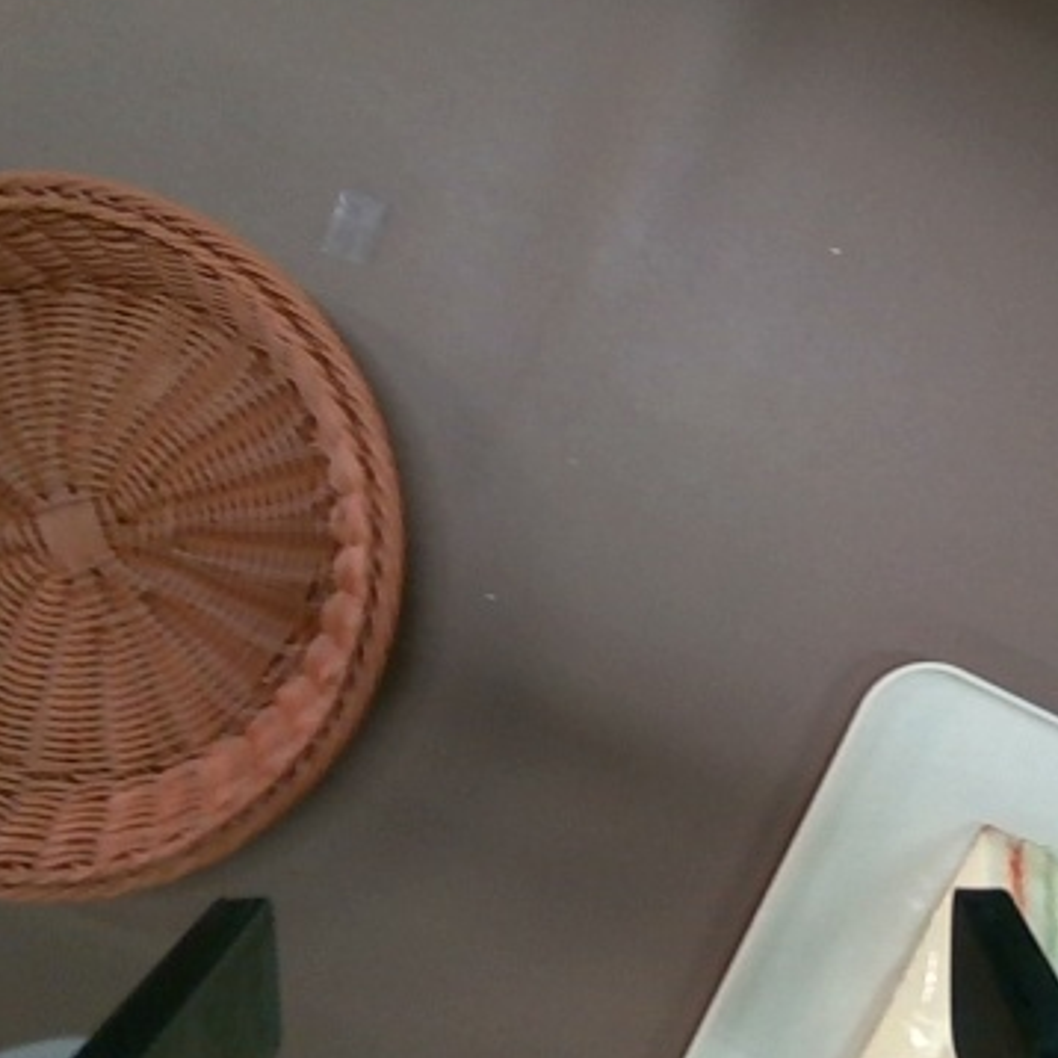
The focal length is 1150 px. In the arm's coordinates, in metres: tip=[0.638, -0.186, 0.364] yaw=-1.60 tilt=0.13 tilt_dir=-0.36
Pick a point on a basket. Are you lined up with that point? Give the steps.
Basket: at (69, 500)
Going straight down, the gripper lands at: (627, 569)
Gap right in the picture ≈ -0.245 m
Gap up in the picture ≈ 0.034 m
Picture right, in the arm's axes = (cos(yaw), sin(yaw)) = (cos(-1.60), sin(-1.60)) = (-0.029, -1.000)
Picture up, in the arm's axes = (-sin(yaw), cos(yaw)) = (1.000, -0.029)
Move = gap right × picture right + gap up × picture up = -0.245 × (-0.029, -1.000) + 0.034 × (1.000, -0.029) = (0.041, 0.244) m
New position = tip + move = (0.638, -0.186) + (0.041, 0.244) = (0.679, 0.058) m
Length of the move = √(0.041² + 0.244²) = 0.247 m
Lined up (within 0.02 m)? 0.247 ≥ 0.02, so no
